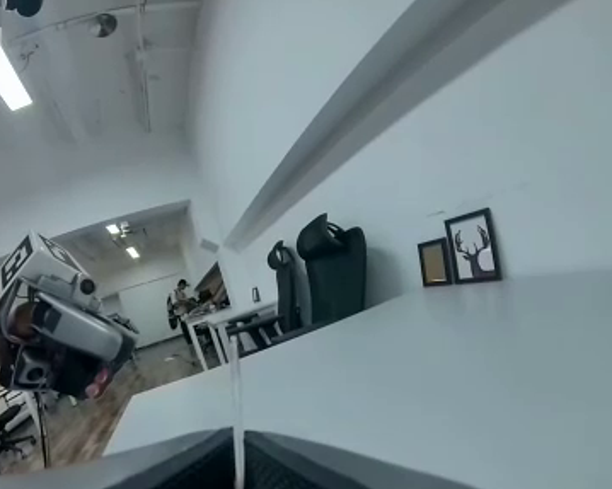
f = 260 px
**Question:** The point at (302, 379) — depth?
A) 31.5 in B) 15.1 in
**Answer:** B

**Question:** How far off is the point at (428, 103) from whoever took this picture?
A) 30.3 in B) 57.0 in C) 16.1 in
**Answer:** A

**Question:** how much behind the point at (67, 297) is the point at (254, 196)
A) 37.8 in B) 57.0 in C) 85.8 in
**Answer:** B

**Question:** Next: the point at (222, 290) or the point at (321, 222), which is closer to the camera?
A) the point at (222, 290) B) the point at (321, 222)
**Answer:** B

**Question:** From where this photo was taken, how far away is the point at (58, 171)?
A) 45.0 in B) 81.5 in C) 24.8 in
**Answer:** B

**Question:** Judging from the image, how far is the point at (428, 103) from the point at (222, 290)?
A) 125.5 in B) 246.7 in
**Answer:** A

